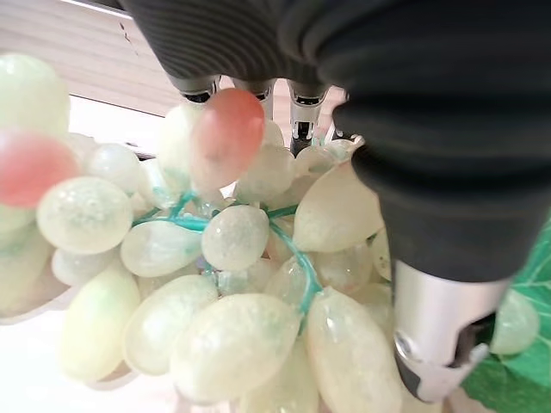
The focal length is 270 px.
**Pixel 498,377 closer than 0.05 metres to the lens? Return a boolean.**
False

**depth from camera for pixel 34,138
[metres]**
0.080 metres.

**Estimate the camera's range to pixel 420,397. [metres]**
0.078 metres.

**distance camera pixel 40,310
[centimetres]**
10.7 centimetres.

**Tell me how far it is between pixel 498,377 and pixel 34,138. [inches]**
6.9 inches.

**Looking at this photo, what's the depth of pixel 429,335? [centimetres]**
7.1 centimetres.

